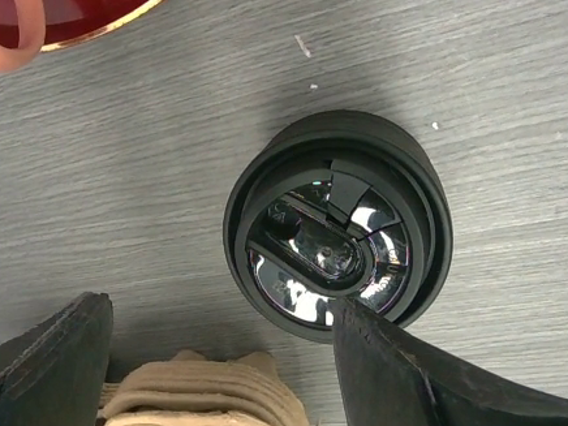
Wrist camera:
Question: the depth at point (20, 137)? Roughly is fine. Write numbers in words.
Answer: ten inches

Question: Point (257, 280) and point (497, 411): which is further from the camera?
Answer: point (257, 280)

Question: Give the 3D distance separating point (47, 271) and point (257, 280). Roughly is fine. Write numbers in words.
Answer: six inches

